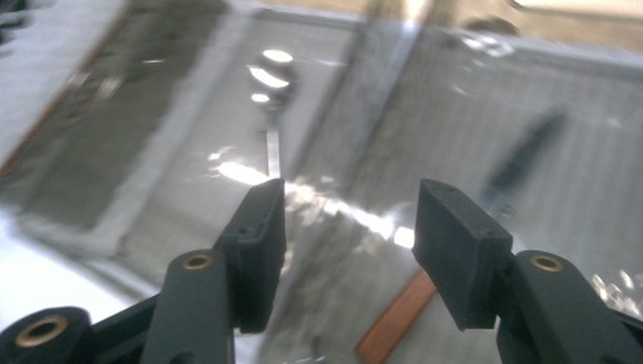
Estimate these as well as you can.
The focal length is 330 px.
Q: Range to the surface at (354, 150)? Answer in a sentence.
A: It's 24.2 cm away.
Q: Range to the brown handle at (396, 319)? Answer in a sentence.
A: It's 19.3 cm away.
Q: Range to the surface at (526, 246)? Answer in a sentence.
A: It's 19.4 cm away.
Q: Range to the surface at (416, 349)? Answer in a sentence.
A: It's 18.6 cm away.
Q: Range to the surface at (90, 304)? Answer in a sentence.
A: It's 24.7 cm away.
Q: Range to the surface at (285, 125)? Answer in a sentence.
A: It's 26.5 cm away.
